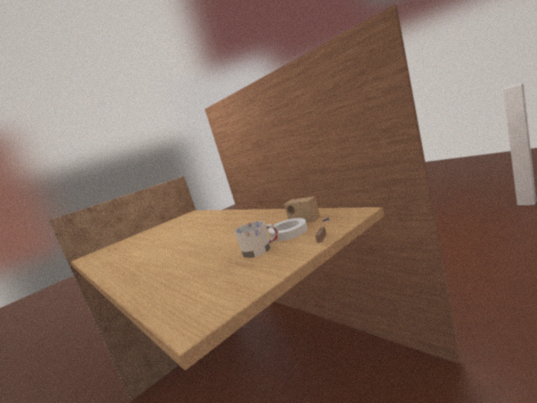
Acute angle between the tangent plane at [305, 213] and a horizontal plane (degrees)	90 degrees
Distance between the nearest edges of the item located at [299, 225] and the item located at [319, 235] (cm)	6.5 cm
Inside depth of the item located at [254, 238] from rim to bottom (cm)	6.5 cm
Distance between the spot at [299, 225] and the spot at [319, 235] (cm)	11.6 cm
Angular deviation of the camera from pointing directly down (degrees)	79 degrees
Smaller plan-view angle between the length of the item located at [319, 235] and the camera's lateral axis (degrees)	68 degrees
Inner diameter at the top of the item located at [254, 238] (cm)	8.1 cm
